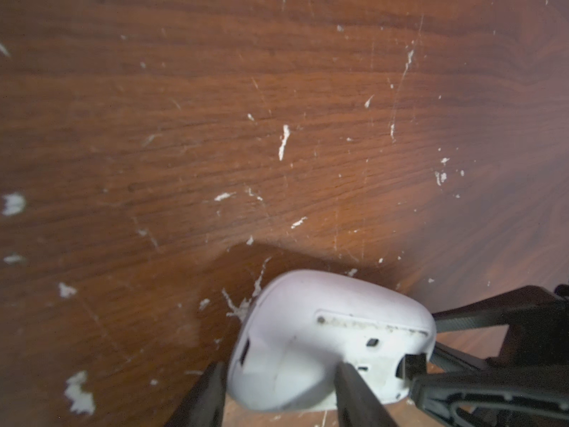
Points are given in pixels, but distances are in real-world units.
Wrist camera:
the spot at column 243, row 211 distance from the spot at column 548, row 247: 47.7 cm
d(the spot at column 290, row 111, the spot at column 302, row 30): 3.4 cm
depth to the spot at column 131, row 320: 7.8 cm
the spot at column 131, row 320 distance from the spot at column 231, row 324: 3.7 cm
the spot at column 222, row 63 depth (from camera): 9.2 cm
the spot at column 302, row 30 distance from lens: 11.1 cm
